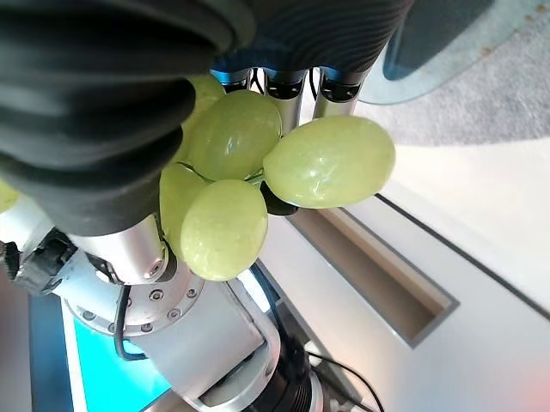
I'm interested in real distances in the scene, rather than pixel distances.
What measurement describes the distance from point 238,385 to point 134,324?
8.9cm

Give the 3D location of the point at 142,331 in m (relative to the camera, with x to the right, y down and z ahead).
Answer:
(-0.069, 0.065, 0.157)

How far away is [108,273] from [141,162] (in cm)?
6.5

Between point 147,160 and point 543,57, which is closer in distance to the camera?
point 147,160

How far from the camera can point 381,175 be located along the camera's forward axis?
9.5cm

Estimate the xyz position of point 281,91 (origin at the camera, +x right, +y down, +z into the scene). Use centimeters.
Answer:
(0.9, -5.9, 12.4)

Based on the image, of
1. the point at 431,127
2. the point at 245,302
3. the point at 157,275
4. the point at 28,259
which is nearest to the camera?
the point at 28,259

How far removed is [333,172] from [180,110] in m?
0.049

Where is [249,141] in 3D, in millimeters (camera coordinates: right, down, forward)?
(-5, -30, 103)

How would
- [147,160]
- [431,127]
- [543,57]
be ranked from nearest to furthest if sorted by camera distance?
[147,160] < [543,57] < [431,127]

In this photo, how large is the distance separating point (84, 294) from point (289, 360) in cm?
16.6

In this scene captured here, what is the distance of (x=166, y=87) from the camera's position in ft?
0.205

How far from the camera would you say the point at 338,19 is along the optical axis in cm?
7.4

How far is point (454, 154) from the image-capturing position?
100.4 cm

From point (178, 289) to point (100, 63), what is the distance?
125mm

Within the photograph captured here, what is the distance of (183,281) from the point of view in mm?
155

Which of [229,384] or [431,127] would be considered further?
[431,127]

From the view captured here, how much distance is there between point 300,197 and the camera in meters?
0.096

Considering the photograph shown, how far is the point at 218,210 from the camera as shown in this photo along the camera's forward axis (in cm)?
9.5

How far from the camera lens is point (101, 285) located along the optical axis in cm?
12.8

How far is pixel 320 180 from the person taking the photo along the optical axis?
89 mm

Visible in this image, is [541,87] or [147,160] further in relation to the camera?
[541,87]
